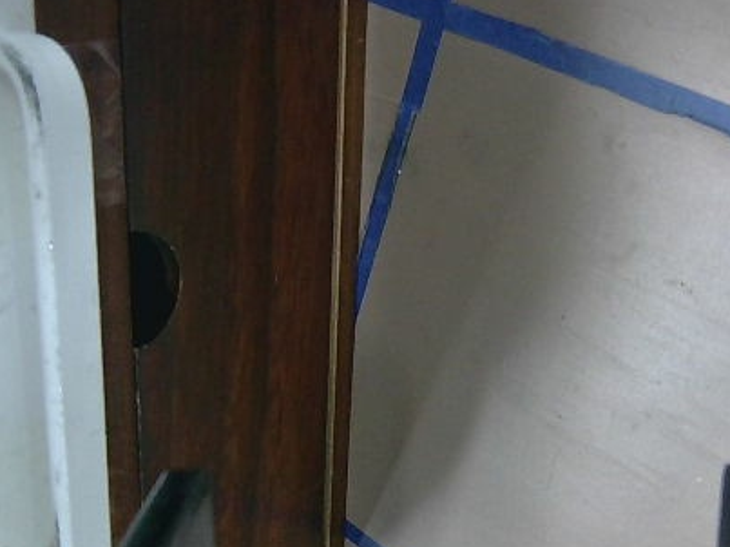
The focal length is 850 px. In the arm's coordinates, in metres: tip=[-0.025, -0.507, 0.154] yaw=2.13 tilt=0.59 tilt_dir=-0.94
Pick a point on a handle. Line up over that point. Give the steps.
Handle: at (9, 283)
Where the gripper would land: (696, 301)
Error right in the image ≈ -0.130 m
Error up in the image ≈ 0.024 m
Image right, in the arm's axes = (cos(yaw), sin(yaw)) = (cos(2.13), sin(2.13)) = (-0.531, 0.848)
Image up, in the arm's axes = (-sin(yaw), cos(yaw)) = (-0.848, -0.531)
Move = error right × image right + error up × image up = -0.130 × (-0.531, 0.848) + 0.024 × (-0.848, -0.531) = (0.049, -0.123) m
Target = tip + move = (-0.025, -0.507) + (0.049, -0.123) = (0.024, -0.630) m
Distance to move = √(0.049² + (-0.123)²) = 0.132 m
Lined up before moving (within 0.02 m)? 0.132 ≥ 0.02, so no
